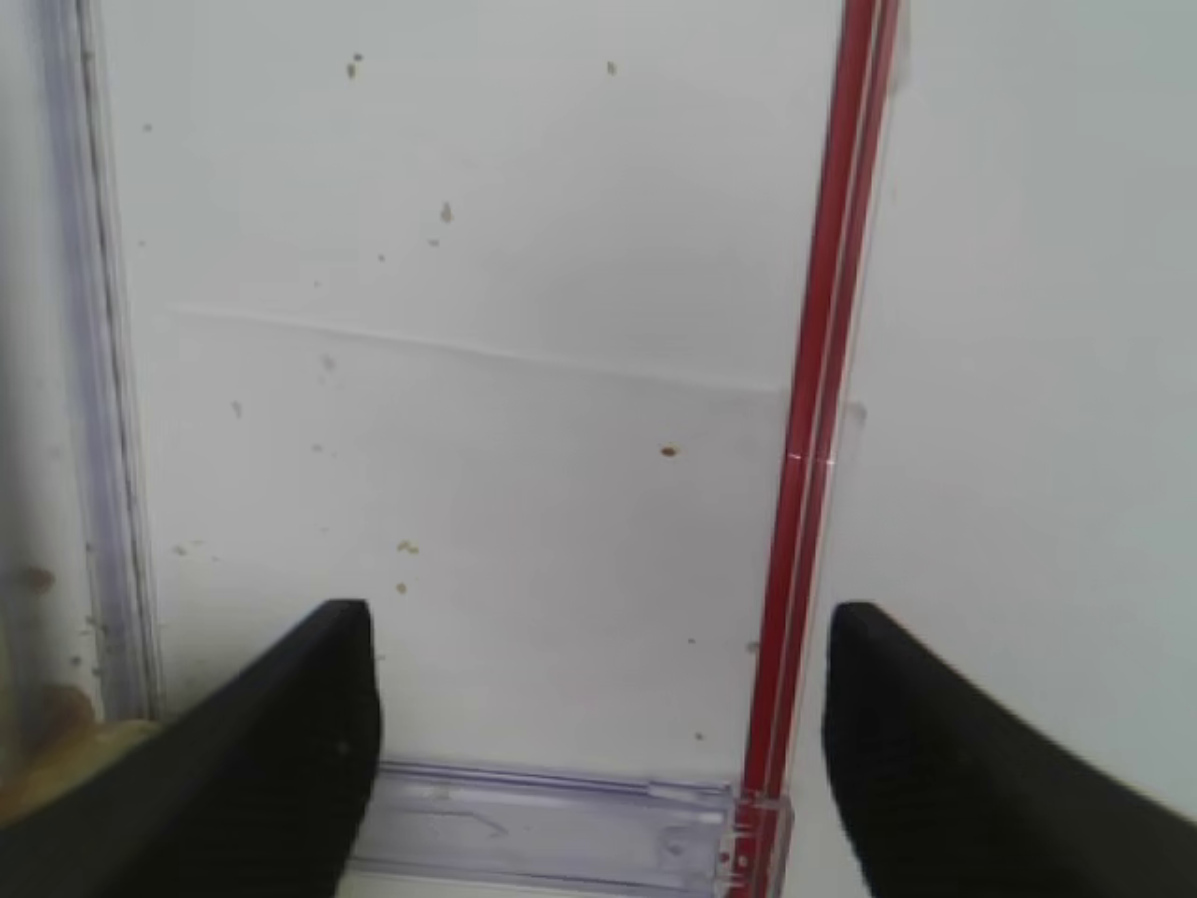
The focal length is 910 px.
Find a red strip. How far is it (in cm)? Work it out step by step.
Location: (799, 509)
Opposite edges: (791, 394), (837, 400)
Apparent span = sqrt((837 - 791)^2 + (400 - 394)^2) = 46 px
Physical span: about 1.0 cm
Distance = focal length * physical span / apparent span = 910 * 1.0 / 46 = 19.8 cm
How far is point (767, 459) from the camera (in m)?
0.21
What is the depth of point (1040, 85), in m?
0.18
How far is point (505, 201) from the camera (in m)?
0.20
